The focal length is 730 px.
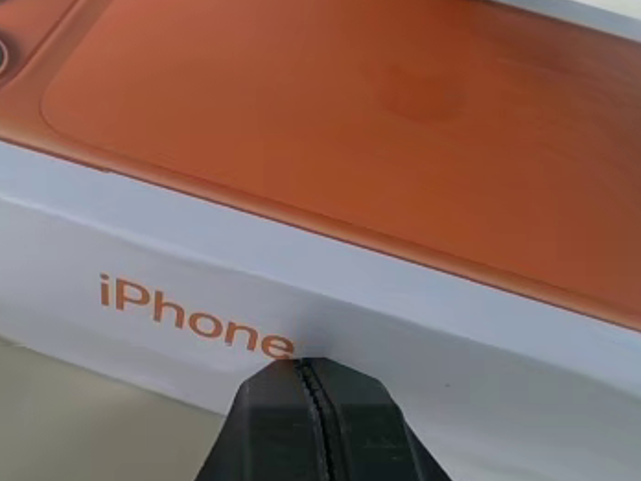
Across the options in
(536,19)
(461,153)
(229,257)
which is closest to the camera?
(229,257)

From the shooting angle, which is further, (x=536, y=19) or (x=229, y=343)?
(x=536, y=19)

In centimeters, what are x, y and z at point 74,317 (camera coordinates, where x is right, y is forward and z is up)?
(-3.6, 10.4, -1.1)

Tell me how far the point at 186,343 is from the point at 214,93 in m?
0.04

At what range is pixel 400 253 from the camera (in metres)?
0.10

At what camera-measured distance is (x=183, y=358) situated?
0.352 ft

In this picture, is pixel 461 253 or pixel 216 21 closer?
pixel 461 253

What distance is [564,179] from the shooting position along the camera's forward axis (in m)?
0.12

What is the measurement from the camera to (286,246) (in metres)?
0.09

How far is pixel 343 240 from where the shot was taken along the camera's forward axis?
0.313ft

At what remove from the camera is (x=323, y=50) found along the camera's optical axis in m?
0.13

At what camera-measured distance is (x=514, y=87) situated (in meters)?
0.13

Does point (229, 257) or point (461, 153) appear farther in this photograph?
point (461, 153)

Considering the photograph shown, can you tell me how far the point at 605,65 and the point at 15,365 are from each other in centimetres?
12.0

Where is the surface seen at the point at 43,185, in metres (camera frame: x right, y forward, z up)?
(-0.036, 0.092, 0.007)

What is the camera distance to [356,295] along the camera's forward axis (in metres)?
0.09

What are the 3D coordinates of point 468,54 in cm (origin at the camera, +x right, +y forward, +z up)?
(2.6, 13.5, 3.2)

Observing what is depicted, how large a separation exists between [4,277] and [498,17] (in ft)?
0.34

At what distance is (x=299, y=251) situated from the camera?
93mm

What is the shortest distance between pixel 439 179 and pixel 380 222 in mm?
14

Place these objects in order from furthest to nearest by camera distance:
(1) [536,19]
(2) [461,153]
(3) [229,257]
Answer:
(1) [536,19]
(2) [461,153]
(3) [229,257]

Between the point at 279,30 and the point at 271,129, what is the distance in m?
0.03
